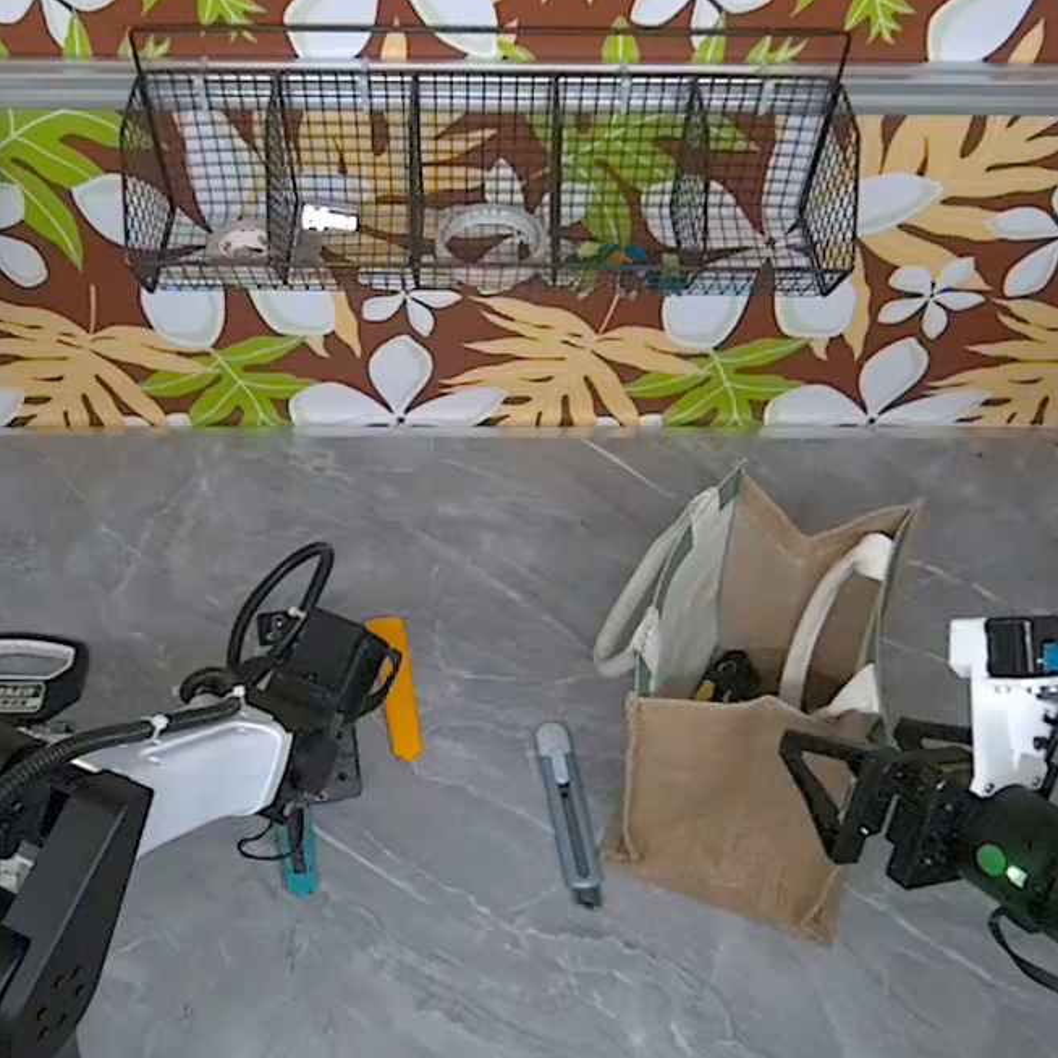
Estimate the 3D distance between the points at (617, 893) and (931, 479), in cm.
56.3
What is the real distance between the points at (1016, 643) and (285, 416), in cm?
83.5
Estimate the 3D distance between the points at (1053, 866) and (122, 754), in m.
0.452
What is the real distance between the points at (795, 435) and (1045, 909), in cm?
74.2
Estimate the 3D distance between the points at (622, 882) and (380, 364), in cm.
56.4
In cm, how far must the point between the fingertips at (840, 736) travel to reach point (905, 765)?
9.9
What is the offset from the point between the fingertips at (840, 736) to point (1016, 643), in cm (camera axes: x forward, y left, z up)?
-11.1, -5.2, 6.3
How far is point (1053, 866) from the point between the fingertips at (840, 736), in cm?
14.8
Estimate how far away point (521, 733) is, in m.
1.008
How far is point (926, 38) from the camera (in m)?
0.933
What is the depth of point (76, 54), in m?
0.941
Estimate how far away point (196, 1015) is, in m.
0.859
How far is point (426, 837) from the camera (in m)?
0.952
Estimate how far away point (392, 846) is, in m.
0.945
